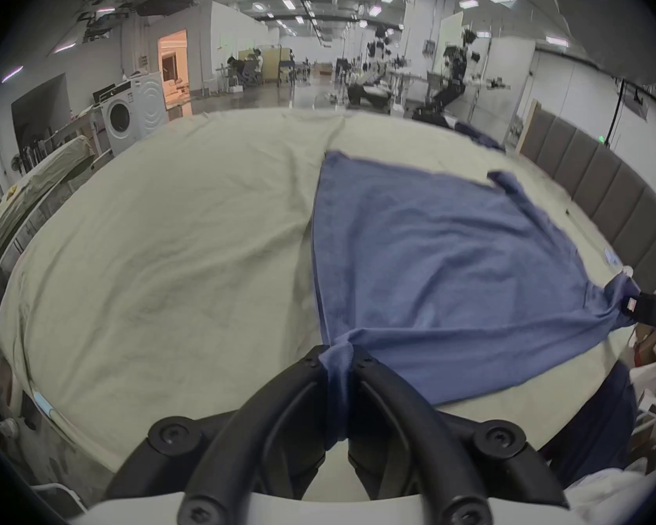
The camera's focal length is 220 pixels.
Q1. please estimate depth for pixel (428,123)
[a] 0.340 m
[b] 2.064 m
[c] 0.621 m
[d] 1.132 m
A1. b

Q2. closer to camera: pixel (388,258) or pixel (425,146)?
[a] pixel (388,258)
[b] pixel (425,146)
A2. a

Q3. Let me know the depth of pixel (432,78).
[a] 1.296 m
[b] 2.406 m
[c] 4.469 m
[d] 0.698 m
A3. b

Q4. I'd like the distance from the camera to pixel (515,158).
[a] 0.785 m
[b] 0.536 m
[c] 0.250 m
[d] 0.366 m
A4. a

